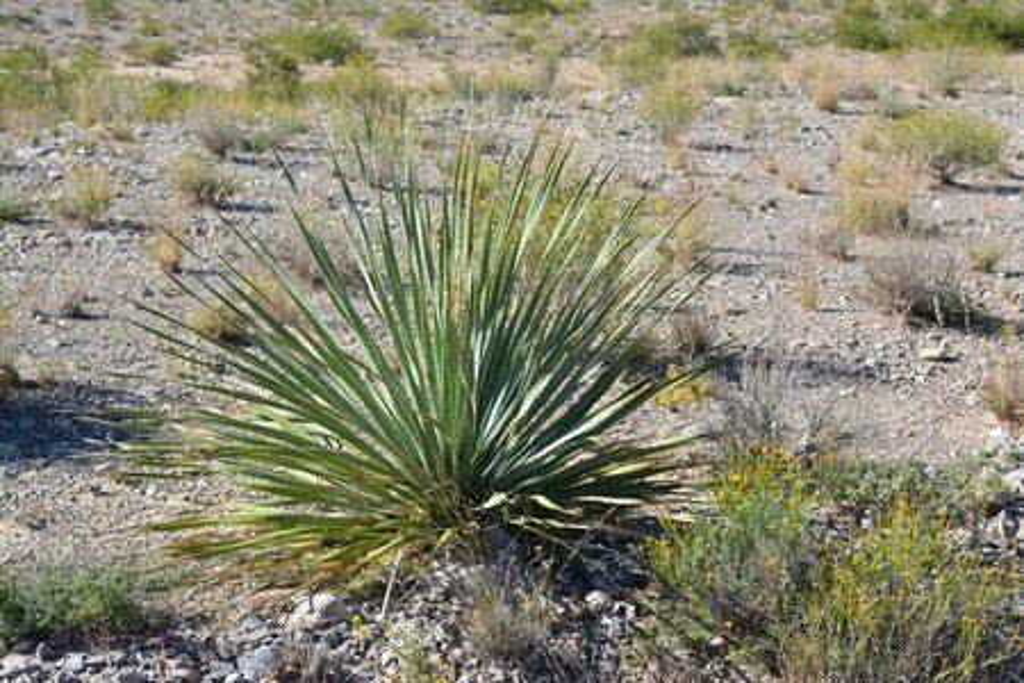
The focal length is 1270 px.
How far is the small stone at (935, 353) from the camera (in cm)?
805.5
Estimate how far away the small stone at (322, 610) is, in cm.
452.7
